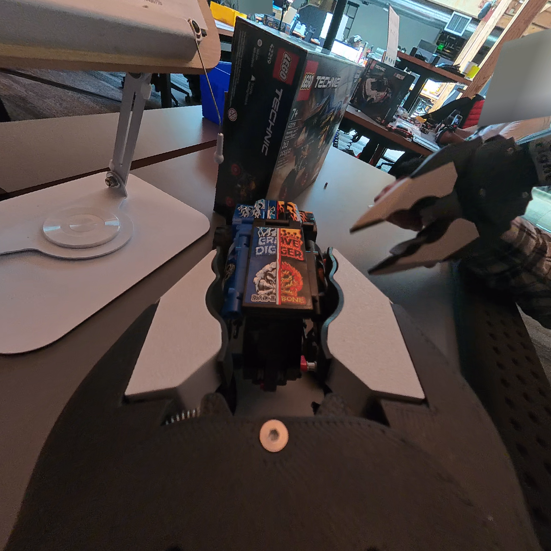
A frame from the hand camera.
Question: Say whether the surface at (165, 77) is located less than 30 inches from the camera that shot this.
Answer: no

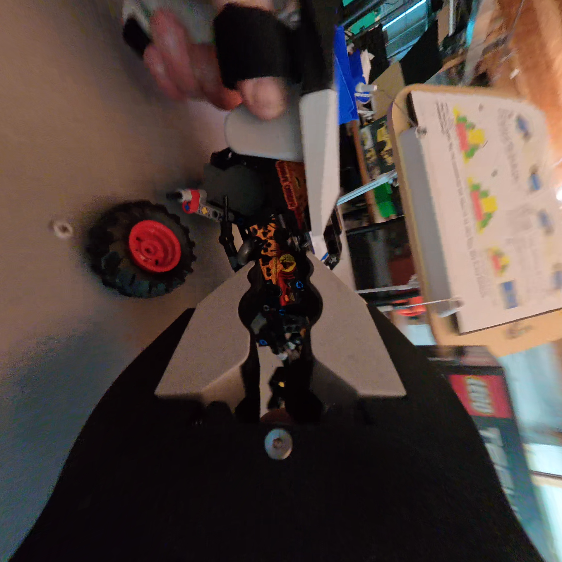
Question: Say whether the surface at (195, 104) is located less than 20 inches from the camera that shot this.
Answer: yes

